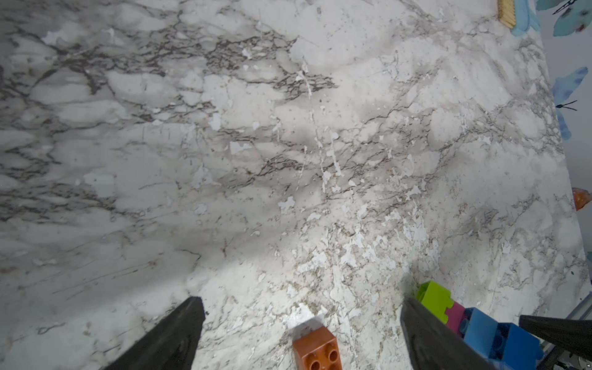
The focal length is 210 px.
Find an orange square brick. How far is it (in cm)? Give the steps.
Location: (315, 347)
Opposite edges: (294, 356), (337, 347)
Size in the image = sqrt((337 - 294)^2 + (356 - 347)^2) = 44 px
Real size ≈ 3.4 cm
Distance from the camera = focal length * real size / size in the image = 210 * 3.4 / 44 = 16.2 cm
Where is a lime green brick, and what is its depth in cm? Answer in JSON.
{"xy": [432, 296], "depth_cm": 19.9}
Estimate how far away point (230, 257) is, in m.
0.158
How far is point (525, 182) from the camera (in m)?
0.351
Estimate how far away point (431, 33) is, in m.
0.286
